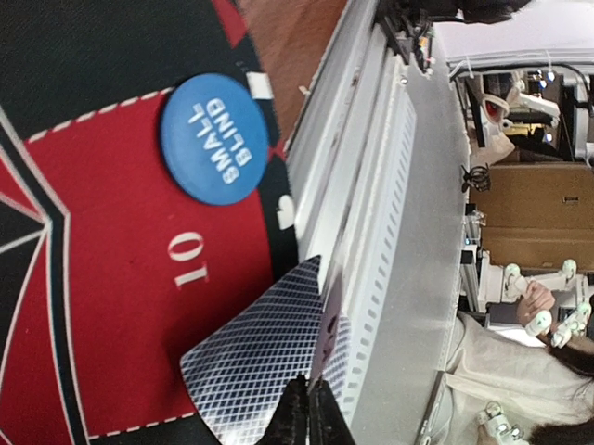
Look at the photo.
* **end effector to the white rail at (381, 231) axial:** 5.9 inches
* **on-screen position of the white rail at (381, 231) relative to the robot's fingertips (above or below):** above
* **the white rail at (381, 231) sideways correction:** 2.1 inches to the right
